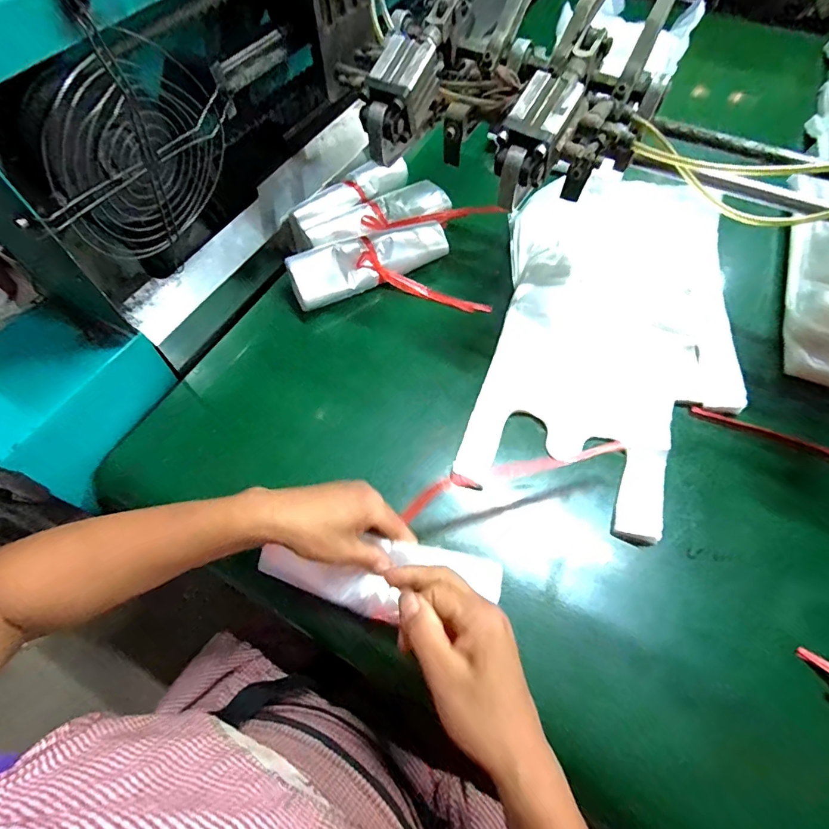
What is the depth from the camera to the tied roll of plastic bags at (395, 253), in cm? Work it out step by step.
Edge pixels: (291, 286), (445, 235)
Physical span parallel to the image plane ≈ 20.9 cm
Span in the image = √((445 - 291)² + (286 - 235)²) = 162 px
Focal length ≈ 440 px
Depth = focal length × physical span / span in the image = 440 × 20.9 / 162 = 56.8 cm
